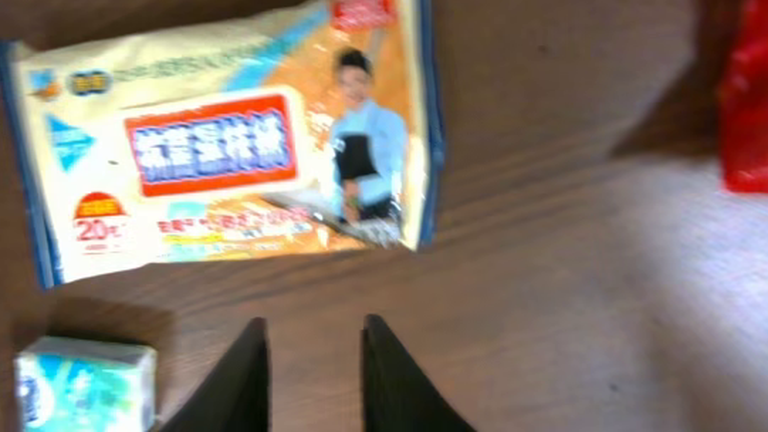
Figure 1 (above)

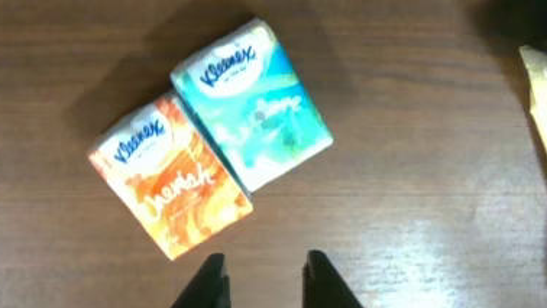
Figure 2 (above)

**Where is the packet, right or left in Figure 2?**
left

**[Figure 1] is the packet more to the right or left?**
left

